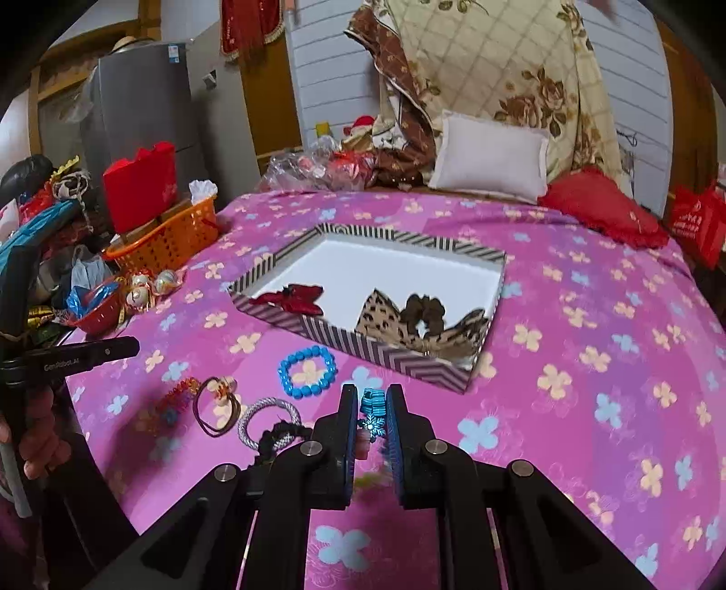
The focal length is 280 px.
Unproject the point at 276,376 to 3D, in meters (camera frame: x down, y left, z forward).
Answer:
(0.056, 0.093, 0.280)

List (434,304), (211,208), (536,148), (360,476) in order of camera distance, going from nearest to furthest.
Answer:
1. (360,476)
2. (434,304)
3. (211,208)
4. (536,148)

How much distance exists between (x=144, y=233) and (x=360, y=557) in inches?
26.27

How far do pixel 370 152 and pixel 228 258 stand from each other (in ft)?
2.390

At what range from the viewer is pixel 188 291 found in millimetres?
453

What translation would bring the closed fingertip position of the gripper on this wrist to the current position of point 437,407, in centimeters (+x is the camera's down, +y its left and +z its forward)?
(3.8, -6.2, 10.3)

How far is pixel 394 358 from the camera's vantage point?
0.252 m

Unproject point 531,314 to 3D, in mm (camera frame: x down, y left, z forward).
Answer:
(-9, -207, 305)

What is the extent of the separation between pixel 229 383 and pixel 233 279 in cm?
25.2

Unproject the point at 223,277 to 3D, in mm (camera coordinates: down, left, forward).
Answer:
(-82, 262, 466)

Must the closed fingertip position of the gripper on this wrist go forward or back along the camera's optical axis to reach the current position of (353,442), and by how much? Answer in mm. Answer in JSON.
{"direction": "back", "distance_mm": 45}

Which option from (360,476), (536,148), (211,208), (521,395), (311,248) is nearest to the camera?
(360,476)

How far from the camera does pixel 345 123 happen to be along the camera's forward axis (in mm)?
1050

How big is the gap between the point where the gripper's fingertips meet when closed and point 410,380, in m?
0.137

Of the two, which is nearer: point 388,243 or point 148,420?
point 148,420

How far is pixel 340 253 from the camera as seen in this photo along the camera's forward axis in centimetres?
46.3

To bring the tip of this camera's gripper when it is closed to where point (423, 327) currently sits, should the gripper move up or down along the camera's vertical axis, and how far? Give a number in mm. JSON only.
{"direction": "up", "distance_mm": 30}

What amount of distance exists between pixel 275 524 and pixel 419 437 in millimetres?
51

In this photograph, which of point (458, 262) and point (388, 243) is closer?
point (458, 262)

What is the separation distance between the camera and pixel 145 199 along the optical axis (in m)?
0.438

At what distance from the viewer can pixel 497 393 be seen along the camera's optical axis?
23.2 cm

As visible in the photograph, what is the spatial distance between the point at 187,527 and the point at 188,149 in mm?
1634

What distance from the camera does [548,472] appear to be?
0.164 meters

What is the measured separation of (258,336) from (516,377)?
29.6 centimetres

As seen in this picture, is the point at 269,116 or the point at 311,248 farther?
the point at 269,116

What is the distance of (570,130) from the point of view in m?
0.611

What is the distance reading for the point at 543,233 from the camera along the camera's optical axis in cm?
48.2
